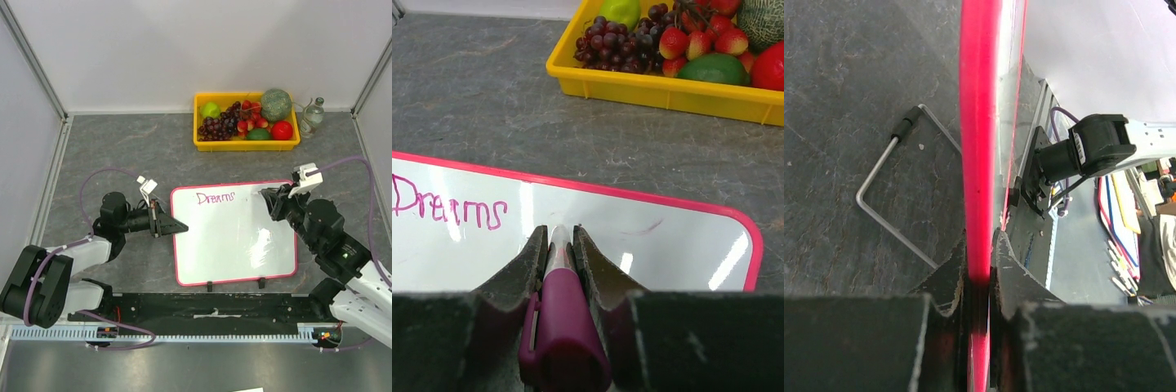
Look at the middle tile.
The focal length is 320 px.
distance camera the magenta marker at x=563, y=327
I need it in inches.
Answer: roughly 2.7 inches
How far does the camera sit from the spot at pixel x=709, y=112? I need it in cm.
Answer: roughly 45.5 centimeters
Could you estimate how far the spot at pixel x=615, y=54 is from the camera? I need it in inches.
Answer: roughly 19.1 inches
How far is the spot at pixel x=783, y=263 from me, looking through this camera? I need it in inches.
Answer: roughly 14.0 inches
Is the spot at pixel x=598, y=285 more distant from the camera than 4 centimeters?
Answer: yes
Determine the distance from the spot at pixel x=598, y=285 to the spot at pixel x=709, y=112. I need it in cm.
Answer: roughly 43.0 centimeters
